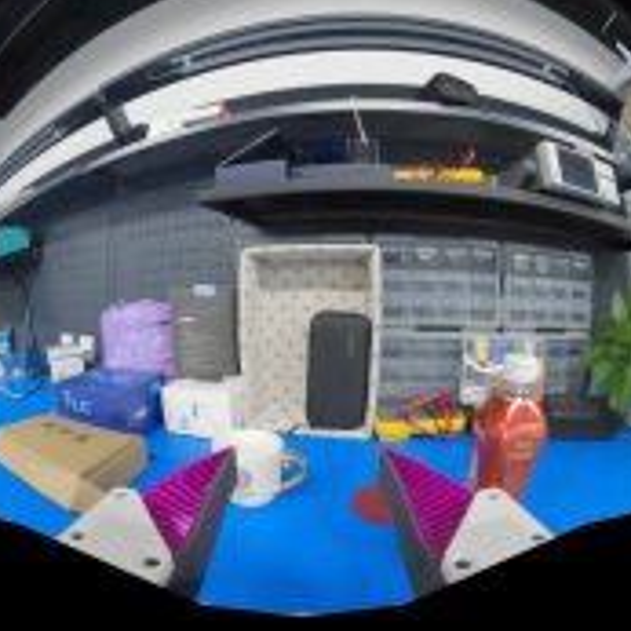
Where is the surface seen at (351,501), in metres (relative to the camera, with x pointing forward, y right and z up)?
(0.365, 0.050, -0.243)

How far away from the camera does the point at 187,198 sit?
0.86 meters

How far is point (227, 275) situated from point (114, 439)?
1.891 ft

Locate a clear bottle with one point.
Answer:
(512, 428)

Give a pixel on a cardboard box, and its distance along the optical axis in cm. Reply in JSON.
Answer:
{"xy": [63, 457], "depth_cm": 27.6}

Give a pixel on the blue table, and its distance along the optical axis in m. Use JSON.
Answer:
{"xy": [315, 548], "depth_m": 0.274}

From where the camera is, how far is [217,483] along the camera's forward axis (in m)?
0.11

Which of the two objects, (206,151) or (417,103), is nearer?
(417,103)

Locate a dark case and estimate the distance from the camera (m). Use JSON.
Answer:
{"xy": [337, 366], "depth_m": 0.556}

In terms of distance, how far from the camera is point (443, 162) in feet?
2.40

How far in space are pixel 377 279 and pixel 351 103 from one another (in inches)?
15.25

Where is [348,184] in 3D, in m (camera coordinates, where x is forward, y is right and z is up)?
(0.491, 0.055, 0.215)

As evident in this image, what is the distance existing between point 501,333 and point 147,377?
736 mm

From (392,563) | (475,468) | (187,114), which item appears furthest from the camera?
(187,114)

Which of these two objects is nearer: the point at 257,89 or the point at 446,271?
the point at 446,271

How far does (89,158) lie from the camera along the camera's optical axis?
3.128 feet

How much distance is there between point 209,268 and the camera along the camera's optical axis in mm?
872

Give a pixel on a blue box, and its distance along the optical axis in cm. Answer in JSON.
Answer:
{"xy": [103, 395], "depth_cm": 45.1}

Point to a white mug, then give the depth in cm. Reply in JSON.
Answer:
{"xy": [257, 468], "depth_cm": 33.1}

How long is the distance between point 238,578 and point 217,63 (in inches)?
41.80

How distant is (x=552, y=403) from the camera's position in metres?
0.49

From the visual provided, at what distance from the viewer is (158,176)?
873 mm

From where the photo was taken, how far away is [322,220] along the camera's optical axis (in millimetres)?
802
